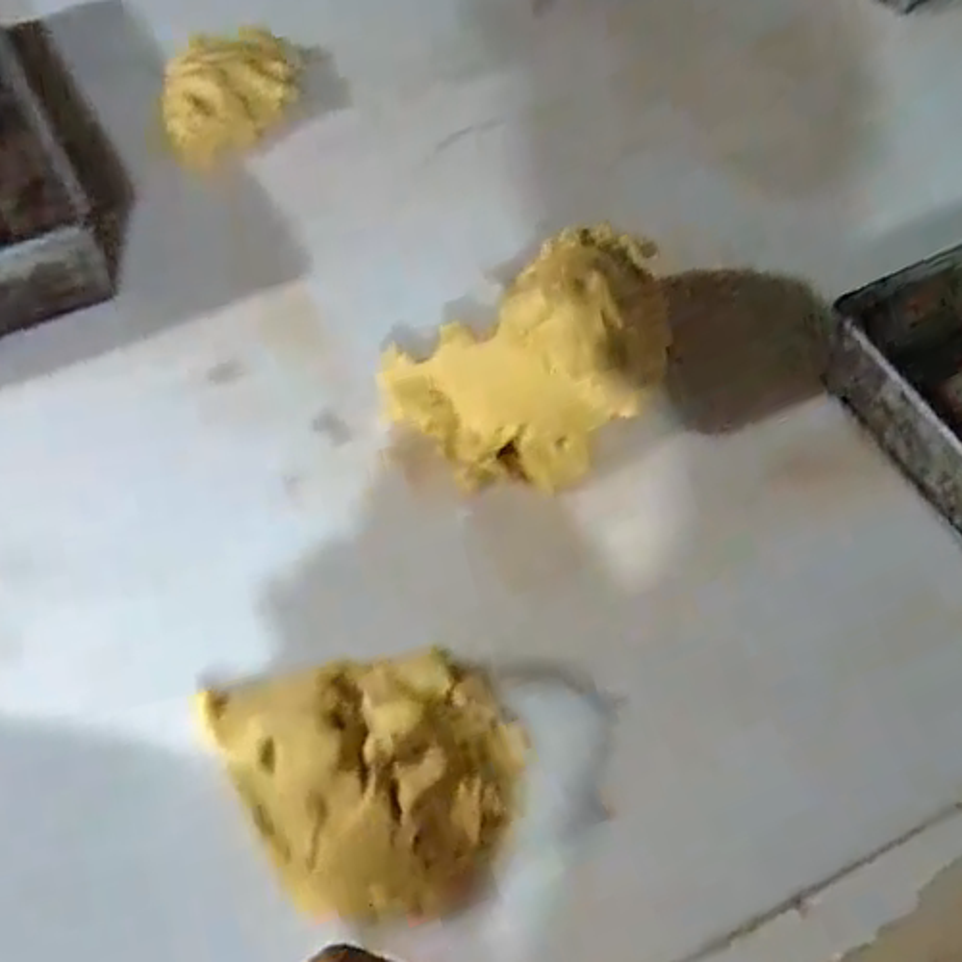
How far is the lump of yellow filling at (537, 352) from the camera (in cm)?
69.1
